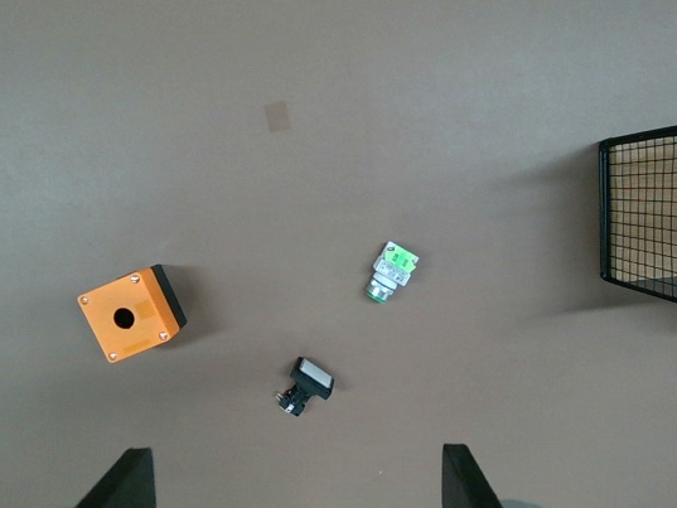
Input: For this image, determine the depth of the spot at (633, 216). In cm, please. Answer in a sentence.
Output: Measured from the camera, the spot at (633, 216) is 51.9 cm away.
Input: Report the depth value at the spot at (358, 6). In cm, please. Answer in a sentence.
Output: From the viewpoint of this photo, the spot at (358, 6) is 51.6 cm away.
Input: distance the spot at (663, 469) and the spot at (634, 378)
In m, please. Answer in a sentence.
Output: The estimated distance from the spot at (634, 378) to the spot at (663, 469) is 0.128 m.
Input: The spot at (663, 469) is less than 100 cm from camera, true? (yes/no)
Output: yes
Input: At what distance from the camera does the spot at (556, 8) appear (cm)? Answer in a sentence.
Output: In camera coordinates, the spot at (556, 8) has a depth of 52.0 cm.
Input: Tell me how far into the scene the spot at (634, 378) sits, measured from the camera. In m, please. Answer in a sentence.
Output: The camera sees the spot at (634, 378) at a depth of 0.576 m.
